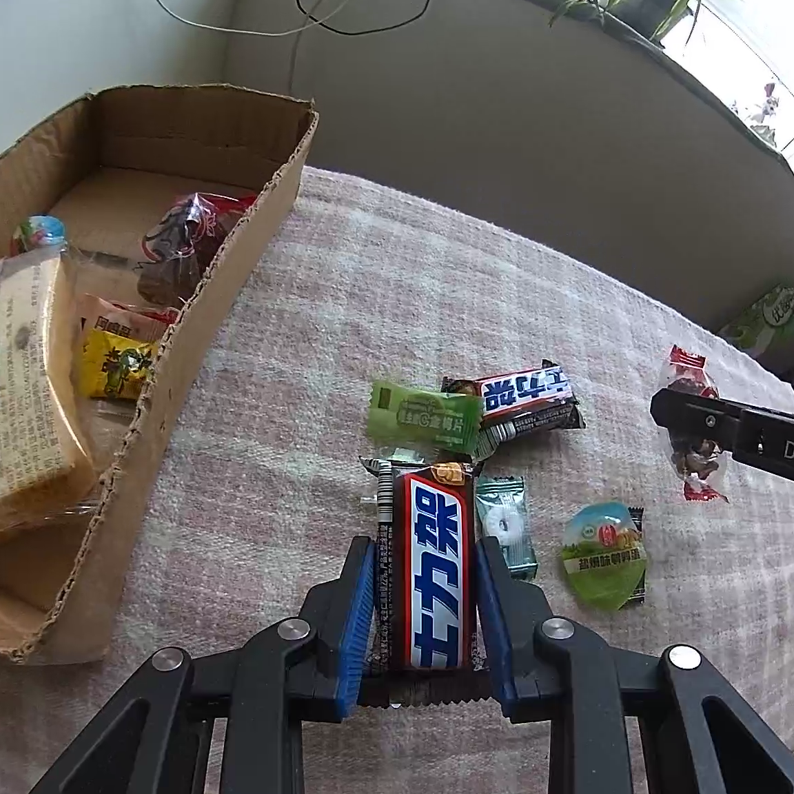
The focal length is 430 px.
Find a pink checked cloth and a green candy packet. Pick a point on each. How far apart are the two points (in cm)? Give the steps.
Pink checked cloth: pixel (406, 279), depth ≈ 22.0 cm
Green candy packet: pixel (424, 417), depth ≈ 17.7 cm
Offset in the image plane ≈ 7.9 cm
Depth offset = 22.0 - 17.7 = 4.3 cm
Straight-line distance = sqrt(offset in the image plane^2 + depth offset^2) = sqrt(7.9^2 + 4.3^2) = 9.0 cm
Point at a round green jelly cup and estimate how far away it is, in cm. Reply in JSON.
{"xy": [606, 562], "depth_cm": 17.6}
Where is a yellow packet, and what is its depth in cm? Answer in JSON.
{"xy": [117, 362], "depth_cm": 13.4}
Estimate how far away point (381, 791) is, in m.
0.119
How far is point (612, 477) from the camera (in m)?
0.219
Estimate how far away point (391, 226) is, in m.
0.232
